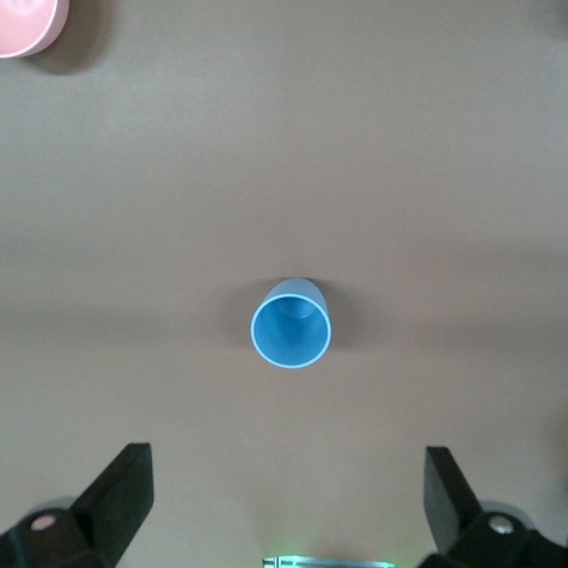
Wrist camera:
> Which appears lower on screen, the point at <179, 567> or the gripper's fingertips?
In the image, the point at <179, 567> appears lower than the gripper's fingertips.
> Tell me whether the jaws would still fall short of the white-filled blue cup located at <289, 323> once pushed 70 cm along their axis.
no
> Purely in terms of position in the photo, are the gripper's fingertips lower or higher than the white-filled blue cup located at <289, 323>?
In the photo, the gripper's fingertips appear lower than the white-filled blue cup located at <289, 323>.
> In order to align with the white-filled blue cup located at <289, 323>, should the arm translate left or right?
Hmm, left.
